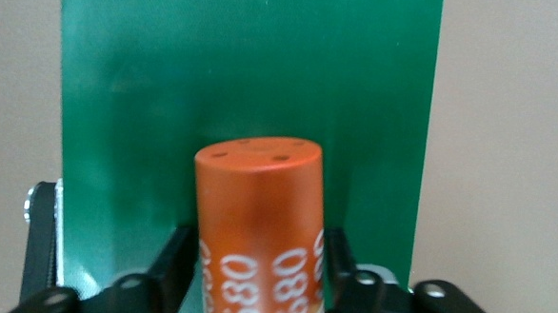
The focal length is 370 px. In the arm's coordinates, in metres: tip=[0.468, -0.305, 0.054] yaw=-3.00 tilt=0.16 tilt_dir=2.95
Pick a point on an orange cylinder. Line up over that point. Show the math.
Orange cylinder: pixel (258, 185)
Going straight down, the gripper lands at: (260, 245)
Offset right in the image ≈ -0.004 m
Offset up in the image ≈ 0.044 m
Image right, in the arm's axes = (cos(yaw), sin(yaw)) = (cos(-3.00), sin(-3.00)) = (-0.990, -0.141)
Image up, in the arm's axes = (-sin(yaw), cos(yaw)) = (0.141, -0.990)
Move = offset right * image right + offset up * image up = -0.004 * (-0.990, -0.141) + 0.044 * (0.141, -0.990) = (0.010, -0.043) m
New position = tip + move = (0.468, -0.305) + (0.010, -0.043) = (0.478, -0.348) m
Distance to move = sqrt(0.010^2 + (-0.043)^2) = 0.044 m
Lined up already (within 0.02 m)? 0.044 >= 0.02, so no
